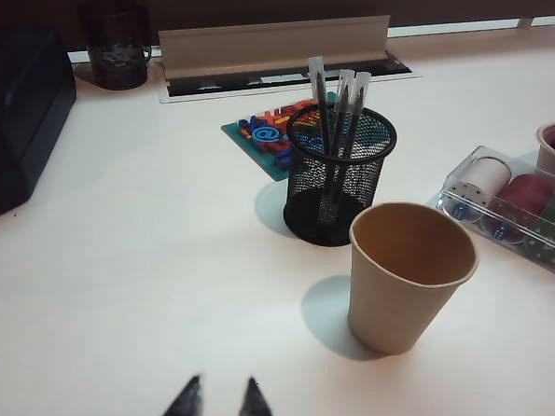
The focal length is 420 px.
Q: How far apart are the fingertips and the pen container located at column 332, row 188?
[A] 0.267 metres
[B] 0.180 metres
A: [A]
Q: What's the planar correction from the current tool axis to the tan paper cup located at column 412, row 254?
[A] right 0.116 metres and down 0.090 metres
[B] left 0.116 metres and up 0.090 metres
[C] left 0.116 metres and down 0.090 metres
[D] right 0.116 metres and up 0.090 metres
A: [A]
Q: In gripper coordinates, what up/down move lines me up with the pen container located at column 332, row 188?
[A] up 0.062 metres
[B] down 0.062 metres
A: [B]
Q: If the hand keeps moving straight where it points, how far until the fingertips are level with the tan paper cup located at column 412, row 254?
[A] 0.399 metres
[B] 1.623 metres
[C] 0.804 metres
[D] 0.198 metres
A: [D]
